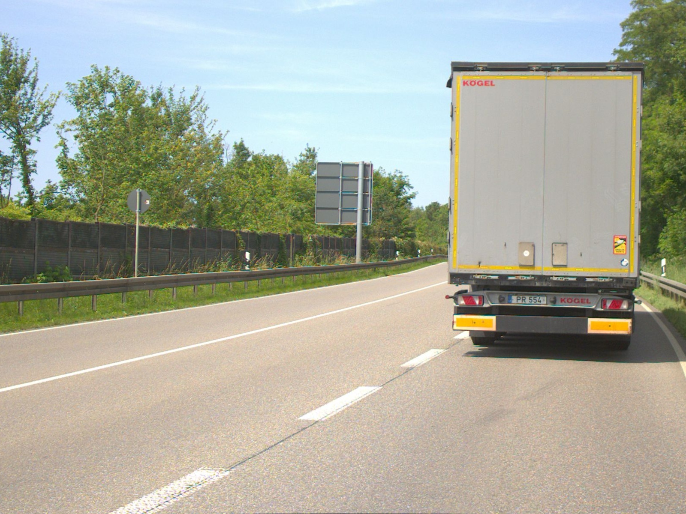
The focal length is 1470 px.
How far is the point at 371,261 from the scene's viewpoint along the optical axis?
77.0 metres

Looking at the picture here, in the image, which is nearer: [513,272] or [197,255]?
[513,272]

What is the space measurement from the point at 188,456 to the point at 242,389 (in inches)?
200

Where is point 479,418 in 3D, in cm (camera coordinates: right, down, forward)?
(123, 144, 1320)

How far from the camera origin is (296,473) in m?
9.79

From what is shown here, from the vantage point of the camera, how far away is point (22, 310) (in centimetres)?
2687

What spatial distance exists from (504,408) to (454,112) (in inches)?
245

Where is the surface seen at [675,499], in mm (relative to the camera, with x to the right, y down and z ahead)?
(2081, 1508, 9199)

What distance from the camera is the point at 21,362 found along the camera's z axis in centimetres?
1911

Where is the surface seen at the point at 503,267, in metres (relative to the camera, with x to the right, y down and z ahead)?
(2.13, 0.14, 19.49)

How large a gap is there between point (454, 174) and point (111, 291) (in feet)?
43.6

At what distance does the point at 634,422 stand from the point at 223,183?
4561 centimetres

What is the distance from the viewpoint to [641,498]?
9194 mm

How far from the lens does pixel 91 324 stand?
91.3 ft

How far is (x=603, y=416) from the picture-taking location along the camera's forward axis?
13695 mm

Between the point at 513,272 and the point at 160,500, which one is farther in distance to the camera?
the point at 513,272

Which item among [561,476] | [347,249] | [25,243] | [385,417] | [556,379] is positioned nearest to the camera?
[561,476]

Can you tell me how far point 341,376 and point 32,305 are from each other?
11.5 meters

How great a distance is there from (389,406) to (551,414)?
1.52 m

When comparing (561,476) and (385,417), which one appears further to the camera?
(385,417)

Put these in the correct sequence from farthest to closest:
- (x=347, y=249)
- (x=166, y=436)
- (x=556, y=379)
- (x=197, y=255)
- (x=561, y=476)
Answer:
(x=347, y=249) → (x=197, y=255) → (x=556, y=379) → (x=166, y=436) → (x=561, y=476)

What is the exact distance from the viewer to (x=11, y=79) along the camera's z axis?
1801 inches

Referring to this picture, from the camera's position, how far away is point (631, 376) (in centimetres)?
1820
